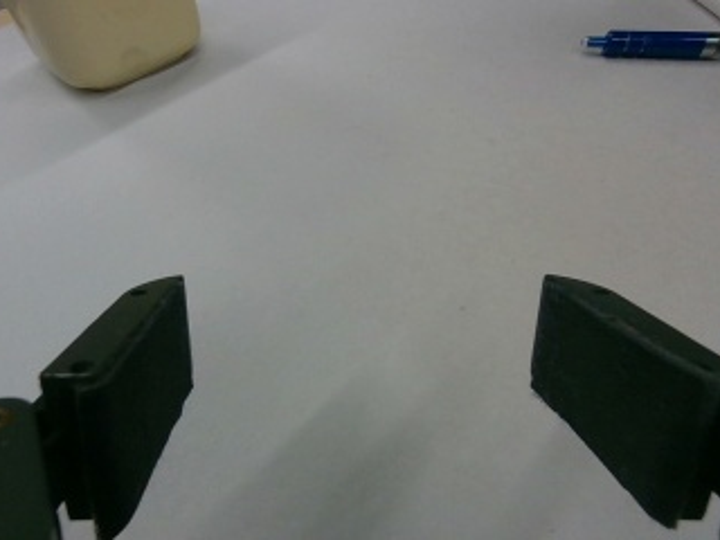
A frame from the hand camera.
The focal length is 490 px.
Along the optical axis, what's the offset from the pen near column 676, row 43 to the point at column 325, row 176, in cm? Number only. -4.9
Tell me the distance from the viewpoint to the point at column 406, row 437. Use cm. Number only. 13.7
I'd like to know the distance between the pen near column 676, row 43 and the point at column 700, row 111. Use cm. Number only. 4.7
